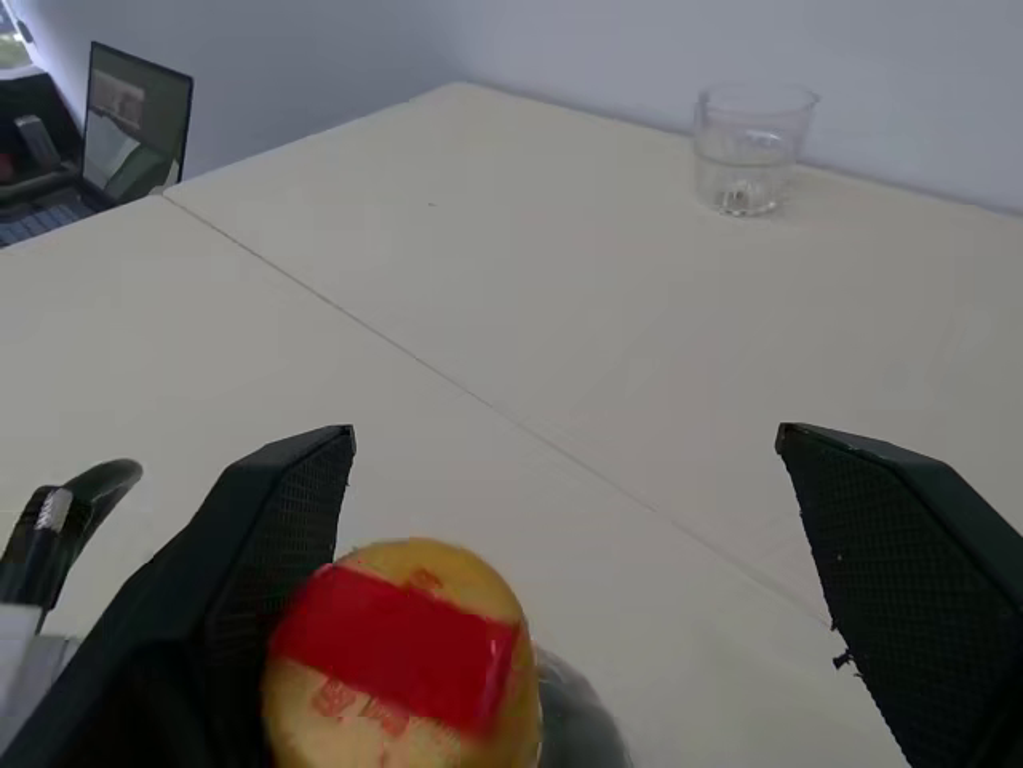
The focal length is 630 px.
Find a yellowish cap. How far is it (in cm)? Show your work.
Pixel: (398, 656)
Edges: (267, 652), (534, 652)
Apparent size = 534 - 267 = 267 px
True size ≈ 2.9 cm
Distance = focal length * true size / apparent size = 630 * 2.9 / 267 = 6.8 cm
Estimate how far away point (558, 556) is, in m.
0.27
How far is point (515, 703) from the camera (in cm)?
6.5
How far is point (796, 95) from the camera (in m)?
0.48
